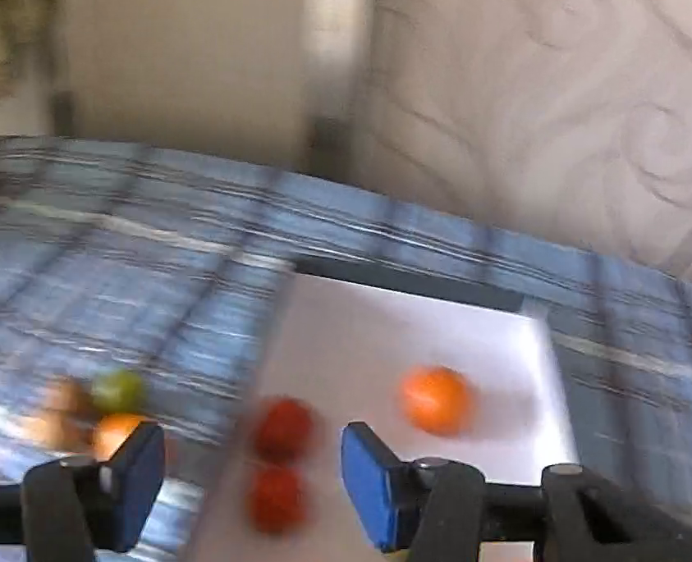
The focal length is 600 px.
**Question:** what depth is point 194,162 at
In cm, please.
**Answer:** 54.2 centimetres

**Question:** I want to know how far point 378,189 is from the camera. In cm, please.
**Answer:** 68.9 centimetres

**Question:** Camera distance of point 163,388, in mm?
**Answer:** 333 millimetres

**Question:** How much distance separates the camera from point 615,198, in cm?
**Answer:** 61.9 centimetres

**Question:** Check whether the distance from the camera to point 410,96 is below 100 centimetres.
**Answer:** yes

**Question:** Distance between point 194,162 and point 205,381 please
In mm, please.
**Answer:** 266 millimetres

